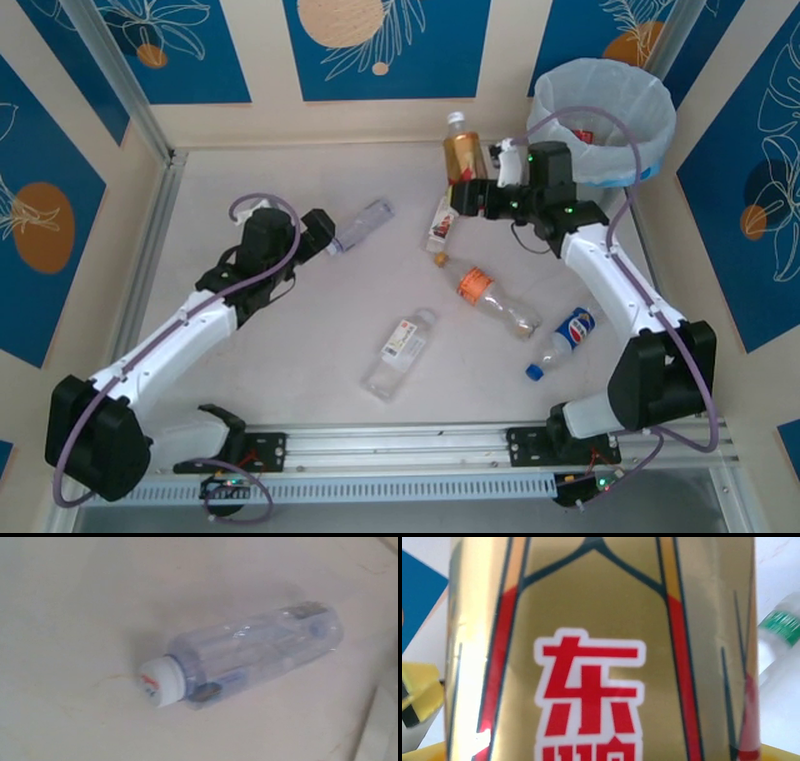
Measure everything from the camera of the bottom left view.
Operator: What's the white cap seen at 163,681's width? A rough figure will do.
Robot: Just about 0.03 m.
